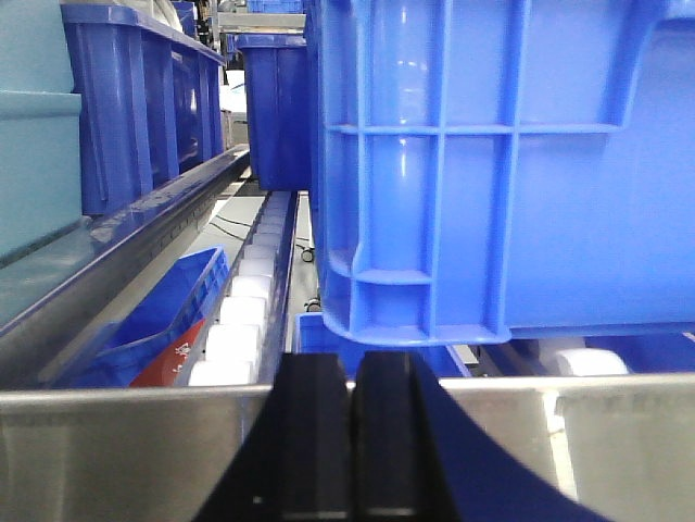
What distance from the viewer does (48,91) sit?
382 millimetres

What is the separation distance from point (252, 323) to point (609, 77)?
0.196 meters

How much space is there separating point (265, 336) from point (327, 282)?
2.05 inches

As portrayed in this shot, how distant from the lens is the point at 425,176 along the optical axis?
0.212m

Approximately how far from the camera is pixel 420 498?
0.236 feet

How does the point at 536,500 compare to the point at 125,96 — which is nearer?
the point at 536,500

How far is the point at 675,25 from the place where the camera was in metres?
0.201

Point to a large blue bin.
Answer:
[510,163]

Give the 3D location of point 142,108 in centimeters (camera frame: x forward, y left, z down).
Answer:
(48.0, 18.1, -12.0)

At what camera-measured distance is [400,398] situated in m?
0.094

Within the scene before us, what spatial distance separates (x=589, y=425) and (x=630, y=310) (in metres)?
0.083

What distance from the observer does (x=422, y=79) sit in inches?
7.89

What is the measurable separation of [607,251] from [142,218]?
291 millimetres

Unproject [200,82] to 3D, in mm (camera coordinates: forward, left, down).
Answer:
(745, 202, -223)

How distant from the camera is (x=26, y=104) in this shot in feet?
1.130

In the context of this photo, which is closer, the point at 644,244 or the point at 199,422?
the point at 199,422

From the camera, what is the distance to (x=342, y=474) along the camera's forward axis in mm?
73

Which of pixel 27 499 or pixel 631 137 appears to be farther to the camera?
pixel 631 137
